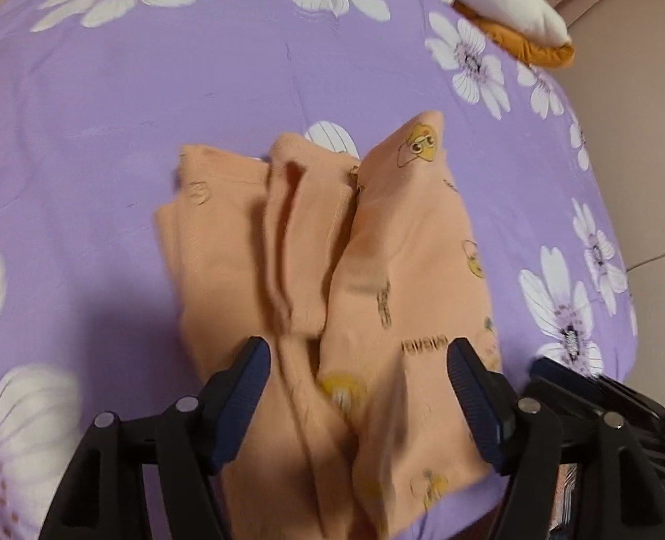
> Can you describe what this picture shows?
A black gripper is held over a crumpled peach garment with small printed designs, lying on a purple surface patterned with white flowers.
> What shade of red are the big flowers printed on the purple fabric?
The big flowers on the purple fabric are white, not red.
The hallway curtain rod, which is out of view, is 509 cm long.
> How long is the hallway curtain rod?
509 cm
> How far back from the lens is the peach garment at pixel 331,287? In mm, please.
132
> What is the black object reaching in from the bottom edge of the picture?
It is a two-fingered gripper with dark pads on its tips.
